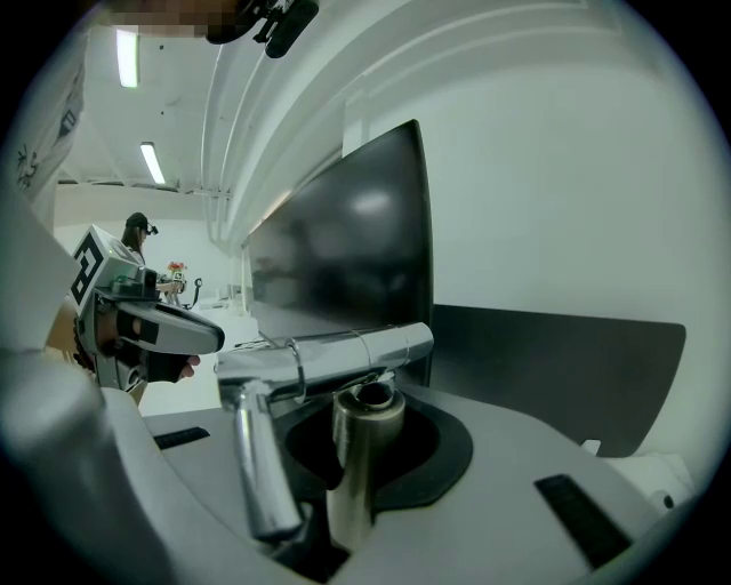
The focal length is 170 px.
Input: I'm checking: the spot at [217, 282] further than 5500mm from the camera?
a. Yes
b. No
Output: b
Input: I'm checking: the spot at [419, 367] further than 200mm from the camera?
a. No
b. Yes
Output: a
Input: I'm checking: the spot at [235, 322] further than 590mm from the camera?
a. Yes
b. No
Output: a
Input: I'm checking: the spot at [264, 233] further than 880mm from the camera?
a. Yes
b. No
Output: b
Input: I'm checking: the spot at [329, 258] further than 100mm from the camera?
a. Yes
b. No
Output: a
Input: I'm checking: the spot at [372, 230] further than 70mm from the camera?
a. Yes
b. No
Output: a
